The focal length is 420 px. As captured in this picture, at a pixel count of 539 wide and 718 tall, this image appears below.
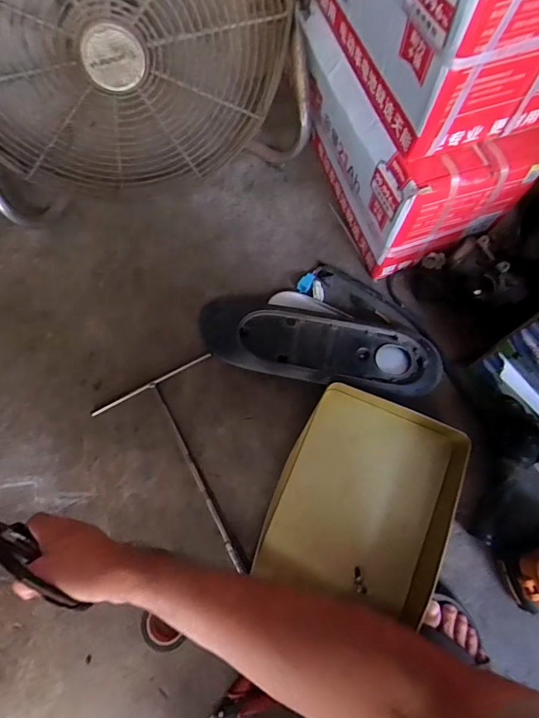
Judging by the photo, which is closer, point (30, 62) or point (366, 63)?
point (30, 62)

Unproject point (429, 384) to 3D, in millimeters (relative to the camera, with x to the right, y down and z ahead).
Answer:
(235, 38, 622)

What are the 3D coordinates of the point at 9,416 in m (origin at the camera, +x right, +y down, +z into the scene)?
(-0.396, 0.088, 0.644)

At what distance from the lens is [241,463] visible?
61.5cm

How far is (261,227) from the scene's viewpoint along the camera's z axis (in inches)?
29.36

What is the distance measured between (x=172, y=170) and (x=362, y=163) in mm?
285

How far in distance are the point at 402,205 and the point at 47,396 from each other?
58.0 centimetres

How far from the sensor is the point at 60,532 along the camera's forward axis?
38.1 cm

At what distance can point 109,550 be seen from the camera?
37.0 cm

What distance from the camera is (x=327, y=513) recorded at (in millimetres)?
631

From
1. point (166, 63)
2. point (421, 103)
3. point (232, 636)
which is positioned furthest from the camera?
point (166, 63)

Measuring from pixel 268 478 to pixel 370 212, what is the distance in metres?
0.420

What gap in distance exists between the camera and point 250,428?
63.0cm

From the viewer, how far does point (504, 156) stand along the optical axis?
0.520m

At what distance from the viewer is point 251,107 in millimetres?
587

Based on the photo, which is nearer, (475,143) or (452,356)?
(475,143)

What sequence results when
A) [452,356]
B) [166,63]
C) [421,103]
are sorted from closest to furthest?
[421,103] → [166,63] → [452,356]

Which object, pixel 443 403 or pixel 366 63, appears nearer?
pixel 366 63

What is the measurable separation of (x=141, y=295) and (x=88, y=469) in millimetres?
283

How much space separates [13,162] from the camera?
56.0 centimetres

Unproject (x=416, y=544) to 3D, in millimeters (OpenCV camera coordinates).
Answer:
(201, 255, 581)

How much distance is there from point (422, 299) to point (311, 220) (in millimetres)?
235

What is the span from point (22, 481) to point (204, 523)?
10.69 inches
